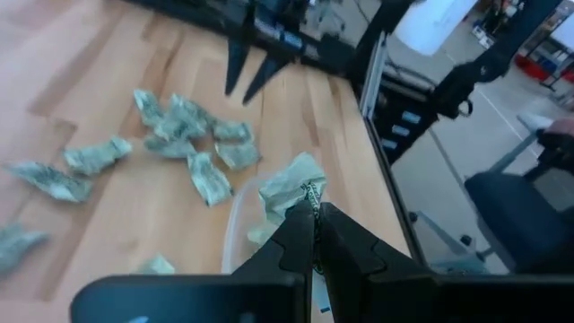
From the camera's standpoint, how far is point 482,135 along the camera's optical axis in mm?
2818

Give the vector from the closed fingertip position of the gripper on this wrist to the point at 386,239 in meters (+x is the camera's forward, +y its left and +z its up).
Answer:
(0.223, -0.101, -0.067)

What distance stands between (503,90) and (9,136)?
5279mm

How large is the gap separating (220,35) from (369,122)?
29.3 centimetres

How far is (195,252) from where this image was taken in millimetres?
237

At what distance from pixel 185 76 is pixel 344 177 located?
0.810 feet

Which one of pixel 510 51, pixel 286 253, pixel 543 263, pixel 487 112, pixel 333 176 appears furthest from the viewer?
pixel 487 112

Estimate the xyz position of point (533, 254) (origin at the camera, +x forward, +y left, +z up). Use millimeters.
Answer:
(995, -844, -312)

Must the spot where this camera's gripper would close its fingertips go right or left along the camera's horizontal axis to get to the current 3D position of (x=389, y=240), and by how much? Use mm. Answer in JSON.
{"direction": "right", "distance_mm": 105}

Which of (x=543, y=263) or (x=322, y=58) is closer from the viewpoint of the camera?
(x=322, y=58)

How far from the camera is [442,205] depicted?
1.817 metres

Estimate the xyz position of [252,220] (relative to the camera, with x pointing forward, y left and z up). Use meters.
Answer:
(0.278, 0.035, -0.054)

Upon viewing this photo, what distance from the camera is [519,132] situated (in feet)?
10.903

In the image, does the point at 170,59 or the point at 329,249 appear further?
the point at 170,59

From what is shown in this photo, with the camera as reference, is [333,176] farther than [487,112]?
No

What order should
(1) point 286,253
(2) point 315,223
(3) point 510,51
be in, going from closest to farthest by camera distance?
(1) point 286,253 < (2) point 315,223 < (3) point 510,51

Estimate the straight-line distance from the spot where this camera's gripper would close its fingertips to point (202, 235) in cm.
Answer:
16.8

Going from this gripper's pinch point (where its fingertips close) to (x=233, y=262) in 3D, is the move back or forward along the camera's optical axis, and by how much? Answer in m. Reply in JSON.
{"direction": "forward", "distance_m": 0.133}

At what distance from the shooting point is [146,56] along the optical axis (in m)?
0.375

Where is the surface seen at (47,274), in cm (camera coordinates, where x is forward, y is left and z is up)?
(18.9, 15.9, -7.2)

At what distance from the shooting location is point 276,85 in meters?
0.455

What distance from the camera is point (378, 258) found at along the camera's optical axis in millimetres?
65

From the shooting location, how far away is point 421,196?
179.3 cm

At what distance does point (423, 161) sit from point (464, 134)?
0.924 meters

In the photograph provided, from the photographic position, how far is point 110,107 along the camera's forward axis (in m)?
0.300

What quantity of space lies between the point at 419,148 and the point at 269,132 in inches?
81.98

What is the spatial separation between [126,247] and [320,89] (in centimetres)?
38.8
